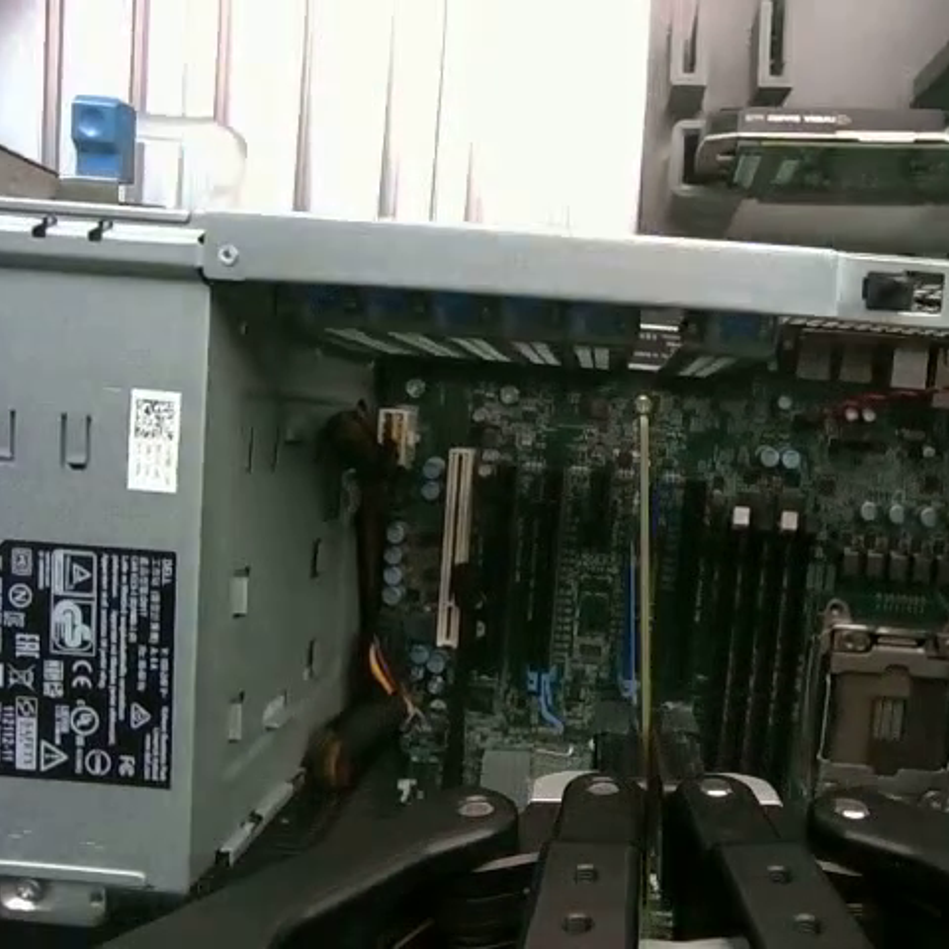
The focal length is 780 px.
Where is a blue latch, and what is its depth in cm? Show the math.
Pixel: (103, 123)
Opposite edges: (103, 97), (103, 178)
Apparent size = 178 - 97 = 81 px
Real size ~ 2.0 cm
Distance = focal length * real size / apparent size = 780 * 2.0 / 81 = 19.3 cm
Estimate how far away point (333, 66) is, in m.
0.347
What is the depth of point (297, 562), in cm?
27.6
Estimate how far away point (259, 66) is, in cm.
34.8
